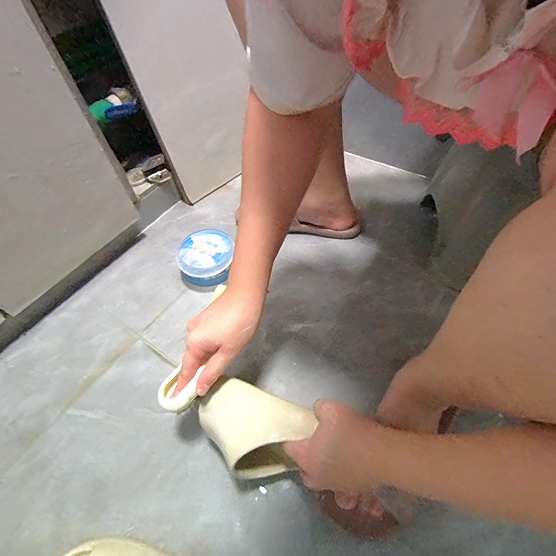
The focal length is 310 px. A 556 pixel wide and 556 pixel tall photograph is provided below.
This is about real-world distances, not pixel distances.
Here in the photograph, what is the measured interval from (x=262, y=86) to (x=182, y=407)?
1.129 ft

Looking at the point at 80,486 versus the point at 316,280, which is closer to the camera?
the point at 80,486

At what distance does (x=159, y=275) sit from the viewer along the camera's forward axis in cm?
62.7

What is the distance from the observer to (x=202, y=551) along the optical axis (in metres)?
0.367

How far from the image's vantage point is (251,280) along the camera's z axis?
0.360m

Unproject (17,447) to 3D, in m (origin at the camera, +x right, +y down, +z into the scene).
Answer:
(-0.367, 0.239, 0.443)

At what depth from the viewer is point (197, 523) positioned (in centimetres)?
38.6

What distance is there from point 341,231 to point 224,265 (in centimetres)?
25.4

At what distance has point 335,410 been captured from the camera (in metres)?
0.318

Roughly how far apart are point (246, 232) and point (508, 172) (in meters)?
0.436

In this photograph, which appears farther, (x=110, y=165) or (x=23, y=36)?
(x=110, y=165)

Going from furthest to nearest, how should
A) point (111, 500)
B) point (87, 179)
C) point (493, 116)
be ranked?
point (87, 179), point (111, 500), point (493, 116)

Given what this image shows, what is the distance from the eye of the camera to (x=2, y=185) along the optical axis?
431 millimetres

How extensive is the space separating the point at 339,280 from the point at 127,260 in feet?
1.420

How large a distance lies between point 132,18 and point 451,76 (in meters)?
0.565

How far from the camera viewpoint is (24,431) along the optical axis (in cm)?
45.4

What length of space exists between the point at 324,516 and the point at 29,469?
0.398 metres

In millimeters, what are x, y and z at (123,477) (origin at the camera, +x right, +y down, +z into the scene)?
(-205, 264, 416)

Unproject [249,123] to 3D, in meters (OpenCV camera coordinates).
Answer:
(-0.030, -0.161, 0.327)

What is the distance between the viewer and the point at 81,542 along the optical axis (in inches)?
14.63

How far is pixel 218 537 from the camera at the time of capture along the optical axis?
1.238 ft

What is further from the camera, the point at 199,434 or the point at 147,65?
the point at 147,65

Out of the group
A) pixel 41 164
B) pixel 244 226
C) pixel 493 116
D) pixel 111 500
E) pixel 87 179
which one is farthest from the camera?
pixel 87 179
